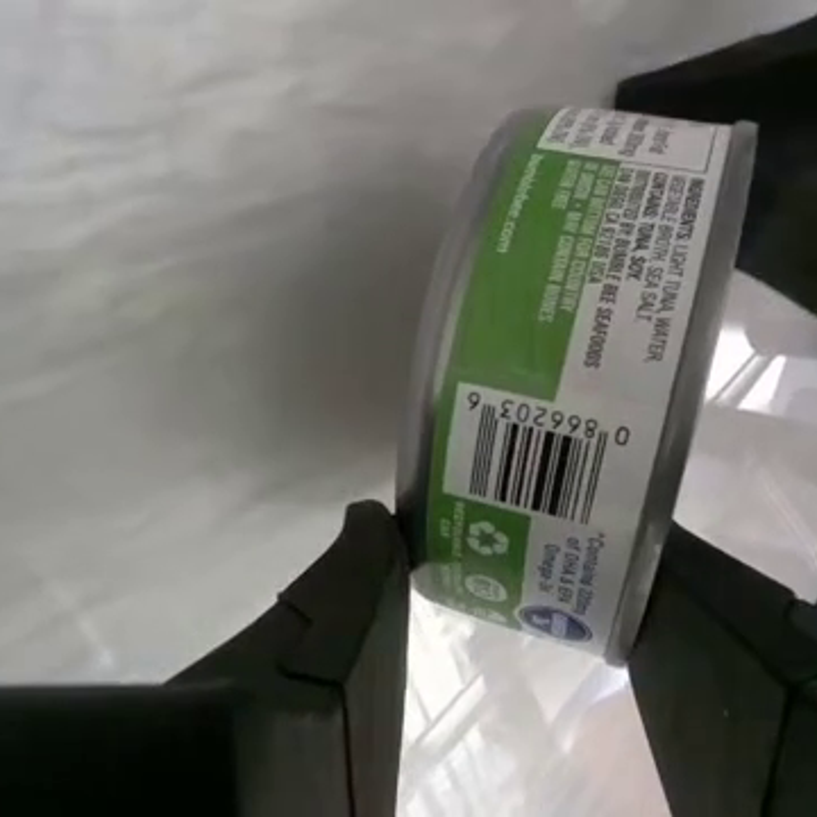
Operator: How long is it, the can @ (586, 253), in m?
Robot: 0.065m
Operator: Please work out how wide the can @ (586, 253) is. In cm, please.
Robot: 3.2cm
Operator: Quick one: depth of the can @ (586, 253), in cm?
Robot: 8.0cm
